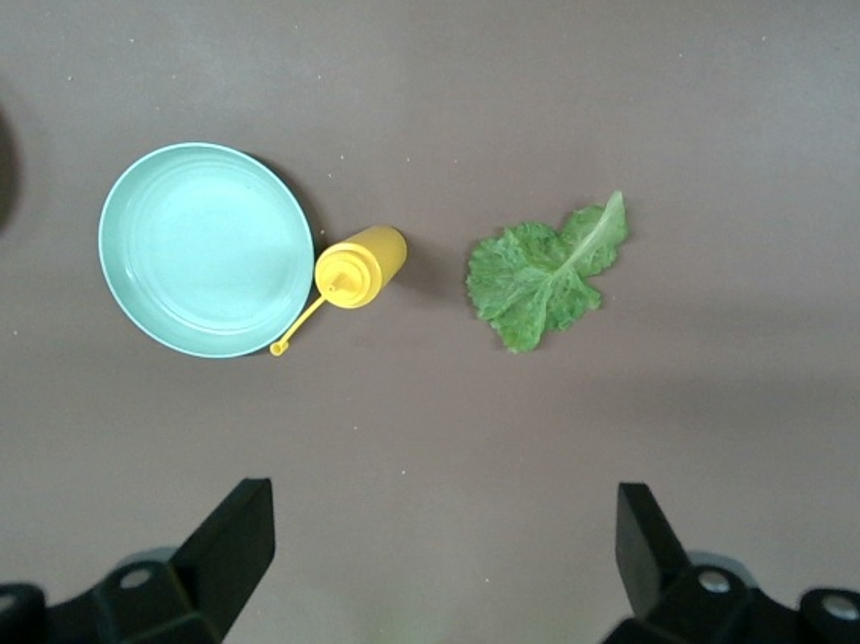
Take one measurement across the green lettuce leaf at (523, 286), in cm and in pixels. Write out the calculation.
Actual size: about 13.8 cm
Edge pixels: (473, 303), (616, 257)
Size in pixels = sqrt((616 - 473)^2 + (303 - 257)^2) = 150 px
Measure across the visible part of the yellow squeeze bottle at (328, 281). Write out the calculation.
Actual size: about 3.7 cm
Edge pixels: (317, 261), (344, 307)
Size in pixels = sqrt((344 - 317)^2 + (307 - 261)^2) = 53 px
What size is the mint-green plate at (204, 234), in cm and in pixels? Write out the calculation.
Actual size: about 19.7 cm
Edge pixels: (99, 250), (313, 250)
Size in pixels = 313 - 99 = 214 px
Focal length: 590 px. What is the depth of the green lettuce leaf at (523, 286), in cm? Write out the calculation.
Depth = focal length * actual size / size in pixels = 590 * 13.8 / 150 = 54.3 cm
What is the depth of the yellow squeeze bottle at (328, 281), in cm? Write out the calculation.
Depth = focal length * actual size / size in pixels = 590 * 3.7 / 53 = 41.2 cm
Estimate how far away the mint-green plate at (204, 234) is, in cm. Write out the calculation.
Depth = focal length * actual size / size in pixels = 590 * 19.7 / 214 = 54.3 cm
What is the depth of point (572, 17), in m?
0.508
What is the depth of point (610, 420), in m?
0.584
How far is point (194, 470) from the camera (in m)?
0.604
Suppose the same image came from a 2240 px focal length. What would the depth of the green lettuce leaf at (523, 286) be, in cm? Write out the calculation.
Depth = focal length * actual size / size in pixels = 2240 * 13.8 / 150 = 206.1 cm
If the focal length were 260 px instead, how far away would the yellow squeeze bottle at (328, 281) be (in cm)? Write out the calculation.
Depth = focal length * actual size / size in pixels = 260 * 3.7 / 53 = 18.2 cm
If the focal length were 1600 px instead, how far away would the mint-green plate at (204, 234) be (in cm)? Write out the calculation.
Depth = focal length * actual size / size in pixels = 1600 * 19.7 / 214 = 147.3 cm
